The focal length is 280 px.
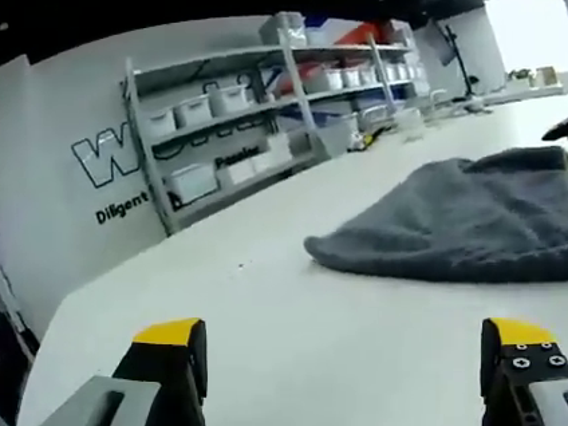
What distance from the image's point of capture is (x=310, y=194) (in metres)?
0.78

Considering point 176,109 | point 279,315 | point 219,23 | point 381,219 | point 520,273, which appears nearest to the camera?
point 520,273

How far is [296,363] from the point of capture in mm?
207

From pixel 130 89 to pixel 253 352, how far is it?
2.10 m

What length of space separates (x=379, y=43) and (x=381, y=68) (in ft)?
5.17

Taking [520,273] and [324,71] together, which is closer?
[520,273]

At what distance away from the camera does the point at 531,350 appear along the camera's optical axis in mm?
61

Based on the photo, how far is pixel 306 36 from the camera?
104.89 inches

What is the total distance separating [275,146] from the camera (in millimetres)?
2640

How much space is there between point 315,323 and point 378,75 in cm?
382.0

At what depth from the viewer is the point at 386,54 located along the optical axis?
3.77 meters

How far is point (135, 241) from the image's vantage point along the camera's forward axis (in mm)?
2342

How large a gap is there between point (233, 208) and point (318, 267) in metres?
0.70

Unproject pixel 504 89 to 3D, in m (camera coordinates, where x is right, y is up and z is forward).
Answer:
(2.873, 1.679, 2.670)

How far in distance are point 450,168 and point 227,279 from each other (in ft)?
1.37

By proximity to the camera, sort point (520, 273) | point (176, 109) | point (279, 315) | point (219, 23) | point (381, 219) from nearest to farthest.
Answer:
point (520, 273) → point (279, 315) → point (381, 219) → point (176, 109) → point (219, 23)

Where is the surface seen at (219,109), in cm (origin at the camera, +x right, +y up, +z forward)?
(-58.2, 86.4, 227.0)

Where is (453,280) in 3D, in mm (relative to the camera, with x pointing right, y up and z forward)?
(147, -63, 214)

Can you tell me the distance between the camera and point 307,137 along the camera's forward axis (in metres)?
2.85

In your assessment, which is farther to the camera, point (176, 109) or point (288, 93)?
point (288, 93)

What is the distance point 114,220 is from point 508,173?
2678 mm

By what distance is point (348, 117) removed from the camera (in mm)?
3002

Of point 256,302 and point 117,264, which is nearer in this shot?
point 256,302
